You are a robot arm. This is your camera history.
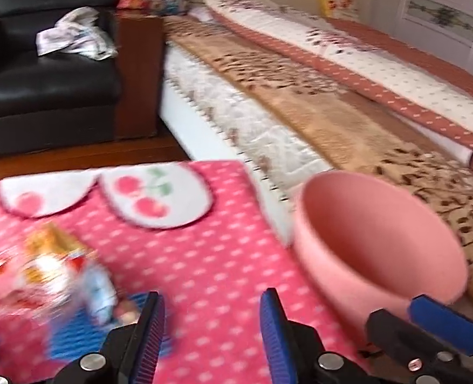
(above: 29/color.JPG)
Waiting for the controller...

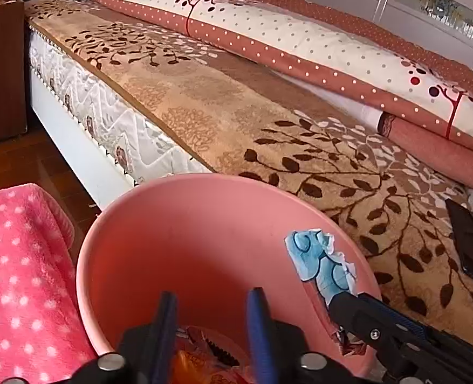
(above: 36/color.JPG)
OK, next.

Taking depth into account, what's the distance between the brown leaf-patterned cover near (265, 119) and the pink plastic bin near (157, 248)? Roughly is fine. approx. 10 in
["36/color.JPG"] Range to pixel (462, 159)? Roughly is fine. approx. 17 in
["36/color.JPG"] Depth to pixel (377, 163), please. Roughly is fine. approx. 17 in
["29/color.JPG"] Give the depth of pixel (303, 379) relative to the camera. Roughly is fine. approx. 3 in
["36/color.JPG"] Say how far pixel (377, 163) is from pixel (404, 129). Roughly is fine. approx. 5 in
